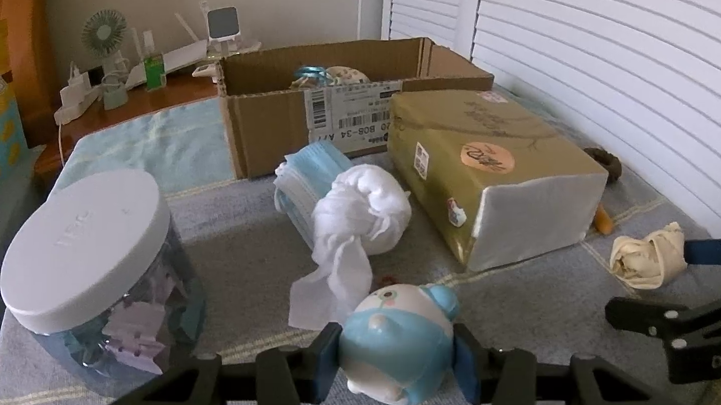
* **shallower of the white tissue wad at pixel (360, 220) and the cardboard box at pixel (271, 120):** The white tissue wad.
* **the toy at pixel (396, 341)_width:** 4.0 cm.
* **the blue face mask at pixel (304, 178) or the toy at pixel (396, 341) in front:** The toy.
